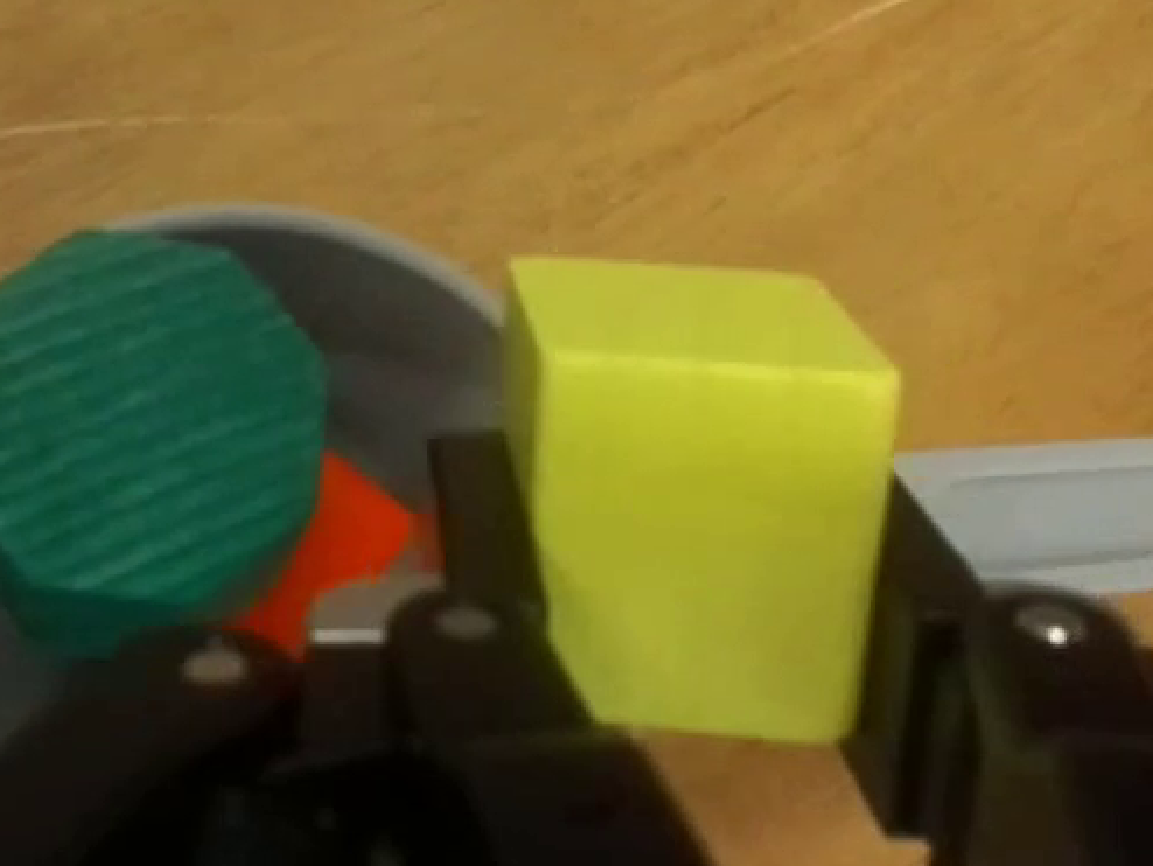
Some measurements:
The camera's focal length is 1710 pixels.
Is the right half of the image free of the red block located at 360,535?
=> Yes.
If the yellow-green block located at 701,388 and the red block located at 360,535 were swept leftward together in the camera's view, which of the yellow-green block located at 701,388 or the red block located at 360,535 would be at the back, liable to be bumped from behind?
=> The yellow-green block.
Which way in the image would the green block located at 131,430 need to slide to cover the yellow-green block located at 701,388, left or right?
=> Right.
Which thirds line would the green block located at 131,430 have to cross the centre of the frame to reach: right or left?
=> Right.
